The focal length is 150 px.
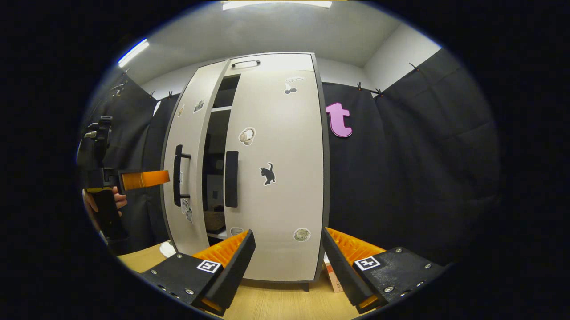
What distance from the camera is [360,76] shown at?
1345 mm

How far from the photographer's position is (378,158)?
778 millimetres

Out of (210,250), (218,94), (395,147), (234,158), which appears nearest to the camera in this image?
(210,250)

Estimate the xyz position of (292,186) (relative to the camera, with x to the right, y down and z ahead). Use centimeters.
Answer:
(1.6, 6.3, 33.0)

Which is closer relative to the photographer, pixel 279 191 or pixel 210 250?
pixel 210 250

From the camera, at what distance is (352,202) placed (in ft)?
2.449

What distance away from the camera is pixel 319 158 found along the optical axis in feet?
1.118

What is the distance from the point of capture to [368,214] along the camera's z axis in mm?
719

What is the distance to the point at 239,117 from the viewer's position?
13.94 inches

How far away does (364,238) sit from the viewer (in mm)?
689

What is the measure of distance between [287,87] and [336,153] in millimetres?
569

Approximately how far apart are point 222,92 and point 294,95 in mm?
364

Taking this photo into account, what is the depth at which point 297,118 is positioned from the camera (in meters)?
0.353

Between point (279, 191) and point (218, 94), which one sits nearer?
point (279, 191)

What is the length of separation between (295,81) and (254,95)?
0.139 m

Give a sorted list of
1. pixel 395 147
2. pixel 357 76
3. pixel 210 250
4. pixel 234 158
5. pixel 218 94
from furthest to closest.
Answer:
1. pixel 357 76
2. pixel 395 147
3. pixel 218 94
4. pixel 234 158
5. pixel 210 250

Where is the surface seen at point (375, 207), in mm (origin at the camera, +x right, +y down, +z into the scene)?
(561, 314, 722)

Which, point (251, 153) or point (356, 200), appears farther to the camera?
point (356, 200)

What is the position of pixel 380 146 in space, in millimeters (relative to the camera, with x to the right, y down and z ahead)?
(629, -129, 790)

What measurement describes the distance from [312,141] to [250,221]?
271 millimetres

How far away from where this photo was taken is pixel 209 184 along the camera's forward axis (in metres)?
0.634

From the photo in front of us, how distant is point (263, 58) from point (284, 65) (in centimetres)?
11.6

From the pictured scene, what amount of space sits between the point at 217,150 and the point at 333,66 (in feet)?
6.010
